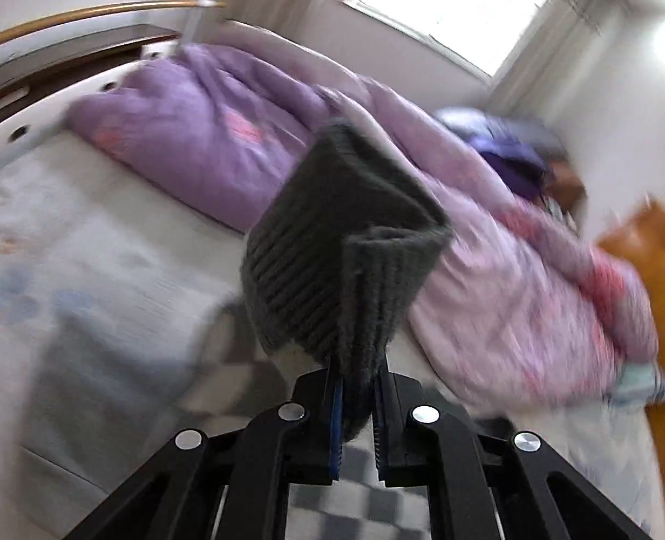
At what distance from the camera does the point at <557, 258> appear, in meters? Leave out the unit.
0.670

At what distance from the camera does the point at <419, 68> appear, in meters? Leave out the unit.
2.382

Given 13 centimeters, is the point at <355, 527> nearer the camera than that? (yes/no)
No

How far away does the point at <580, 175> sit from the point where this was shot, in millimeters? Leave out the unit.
1865

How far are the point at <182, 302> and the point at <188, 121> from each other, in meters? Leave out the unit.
0.352

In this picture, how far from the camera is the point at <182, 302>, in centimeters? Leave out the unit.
41.2

